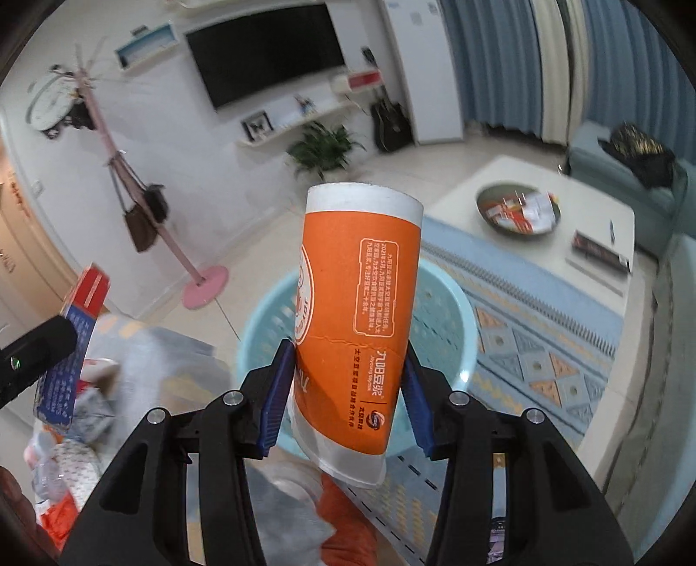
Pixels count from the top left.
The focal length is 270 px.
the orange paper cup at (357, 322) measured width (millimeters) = 44
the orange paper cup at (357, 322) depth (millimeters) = 91
